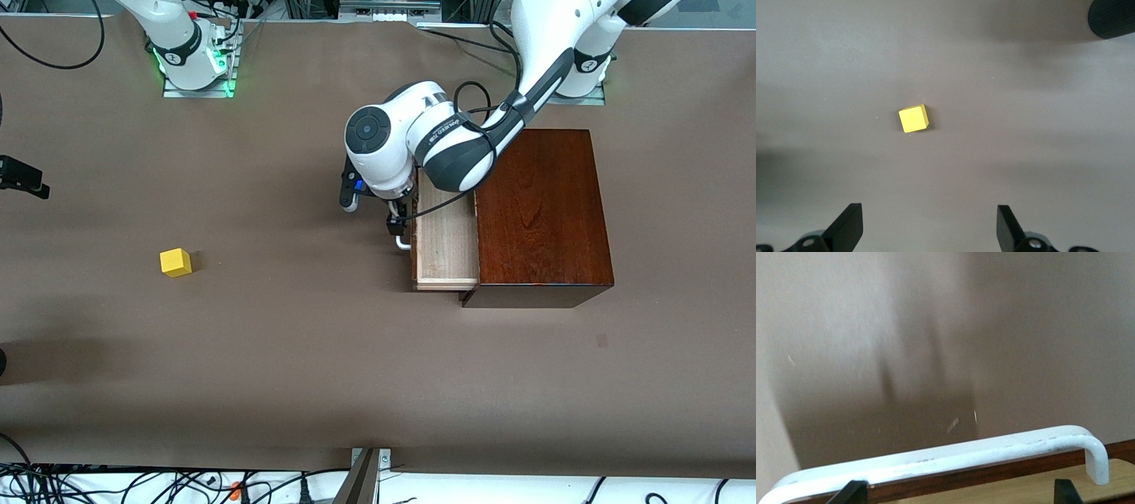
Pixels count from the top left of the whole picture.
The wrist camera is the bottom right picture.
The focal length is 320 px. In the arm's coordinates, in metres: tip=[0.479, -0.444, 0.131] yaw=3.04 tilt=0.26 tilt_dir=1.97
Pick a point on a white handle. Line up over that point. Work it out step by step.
White handle: at (937, 468)
Spot straight below the gripper: (951, 389)
Error right in the picture ≈ -0.011 m
Error up in the picture ≈ 0.017 m (measured in the arm's xy plane; from this camera angle, the point appears below the landing spot)
Picture right, in the arm's axes = (cos(yaw), sin(yaw)) = (cos(3.04), sin(3.04)) = (-0.995, 0.101)
Picture up, in the arm's axes = (-sin(yaw), cos(yaw)) = (-0.101, -0.995)
Move = error right × picture right + error up × picture up = -0.011 × (-0.995, 0.101) + 0.017 × (-0.101, -0.995) = (0.009, -0.018) m
Goal = tip + move = (0.479, -0.444) + (0.009, -0.018) = (0.488, -0.462) m
Length of the move = √(0.009² + (-0.018)²) = 0.02012 m
Already lined up (within 0.02 m)? 0.02012 ≥ 0.02, so no
